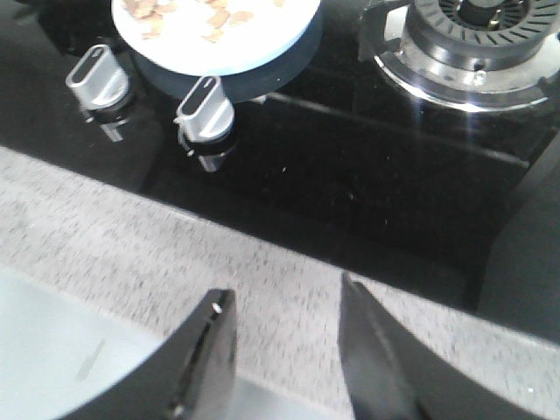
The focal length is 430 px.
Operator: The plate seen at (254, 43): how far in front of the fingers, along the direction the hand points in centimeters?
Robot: 29.5 cm
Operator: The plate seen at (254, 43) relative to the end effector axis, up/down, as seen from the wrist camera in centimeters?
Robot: 6.6 cm up
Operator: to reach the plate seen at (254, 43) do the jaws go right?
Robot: No
